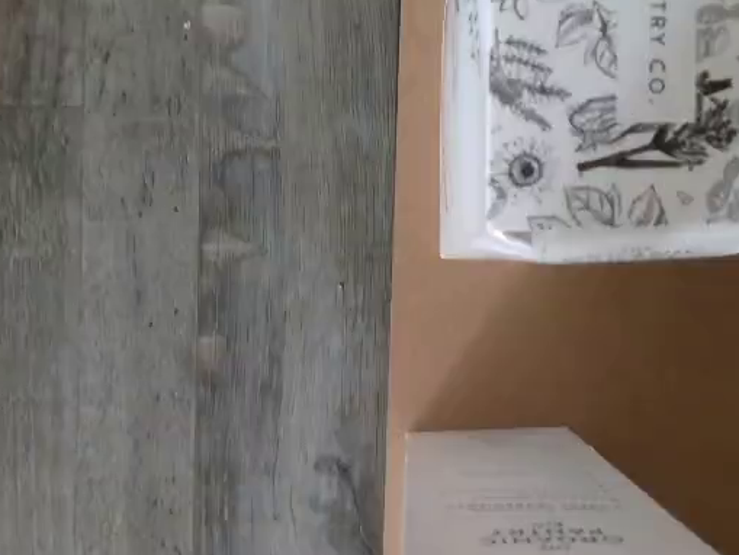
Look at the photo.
[INFO] estimated depth of the point at column 625, row 545 (millimeters): 180
[INFO] estimated depth of the point at column 391, row 28 (millimeters): 424
[INFO] estimated depth of the point at column 370, row 243 (millimeters): 423
[INFO] estimated depth of the point at column 323, row 420 (millimeters): 423
[INFO] estimated depth of the point at column 633, row 544 (millimeters): 181
[INFO] estimated depth of the point at column 603, row 23 (millimeters): 166
[INFO] point-to-point distance the point at column 633, row 544–the point at column 196, row 304 (millimeters): 281
[INFO] depth at the point at column 196, row 304 (millimeters): 423
